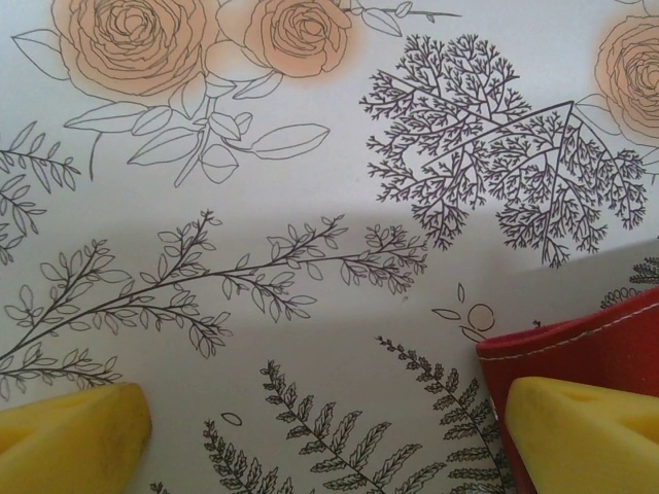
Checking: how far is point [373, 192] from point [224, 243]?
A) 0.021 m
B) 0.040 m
B
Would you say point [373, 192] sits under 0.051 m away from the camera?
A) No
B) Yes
A
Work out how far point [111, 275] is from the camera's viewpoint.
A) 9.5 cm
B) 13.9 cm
A
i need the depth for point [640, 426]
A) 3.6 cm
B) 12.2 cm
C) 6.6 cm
C
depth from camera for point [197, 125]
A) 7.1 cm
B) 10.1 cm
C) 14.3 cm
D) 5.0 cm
B
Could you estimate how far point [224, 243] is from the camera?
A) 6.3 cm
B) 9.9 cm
B
